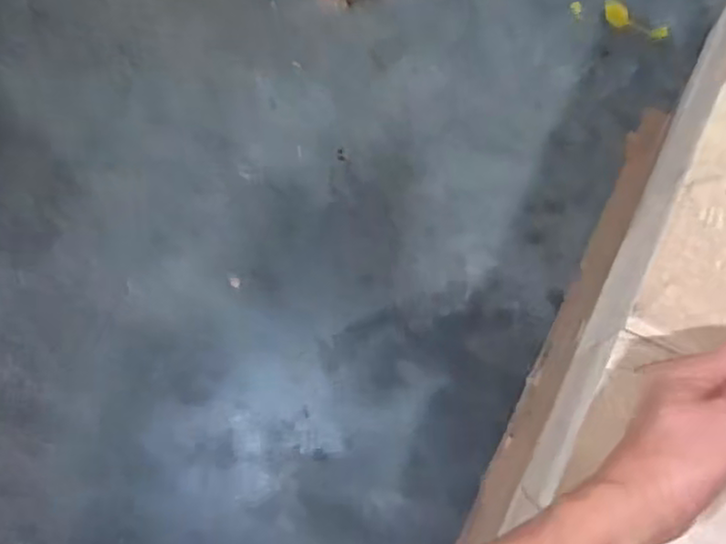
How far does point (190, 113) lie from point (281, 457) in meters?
0.612

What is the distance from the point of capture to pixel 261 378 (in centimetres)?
118.7

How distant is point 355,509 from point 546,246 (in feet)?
1.677

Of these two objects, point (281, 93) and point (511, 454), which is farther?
point (281, 93)

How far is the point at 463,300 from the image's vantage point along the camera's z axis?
1.156 meters

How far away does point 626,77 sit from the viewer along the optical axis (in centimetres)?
121.4

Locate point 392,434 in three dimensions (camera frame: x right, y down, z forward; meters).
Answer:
(0.051, 0.250, 1.139)

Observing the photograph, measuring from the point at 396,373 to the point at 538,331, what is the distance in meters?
0.234

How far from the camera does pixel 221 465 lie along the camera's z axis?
3.894ft

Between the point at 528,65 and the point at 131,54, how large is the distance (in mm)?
732

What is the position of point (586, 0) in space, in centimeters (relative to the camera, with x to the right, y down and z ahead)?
(40.8, -49.3, 125.1)

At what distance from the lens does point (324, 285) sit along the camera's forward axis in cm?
118.6

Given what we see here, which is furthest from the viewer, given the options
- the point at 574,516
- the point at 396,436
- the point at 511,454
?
the point at 396,436

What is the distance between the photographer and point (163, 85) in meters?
1.326

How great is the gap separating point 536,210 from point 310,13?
0.539 m

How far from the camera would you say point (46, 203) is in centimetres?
131.2

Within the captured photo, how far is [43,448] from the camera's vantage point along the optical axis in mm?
1255

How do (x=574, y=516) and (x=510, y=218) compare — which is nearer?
(x=574, y=516)

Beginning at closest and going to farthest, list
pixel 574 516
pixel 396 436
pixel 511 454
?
1. pixel 574 516
2. pixel 511 454
3. pixel 396 436

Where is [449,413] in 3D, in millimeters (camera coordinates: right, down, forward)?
(140, 218, 1132)

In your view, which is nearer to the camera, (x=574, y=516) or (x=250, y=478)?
(x=574, y=516)

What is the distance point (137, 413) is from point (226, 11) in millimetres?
716

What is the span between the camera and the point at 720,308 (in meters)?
0.471
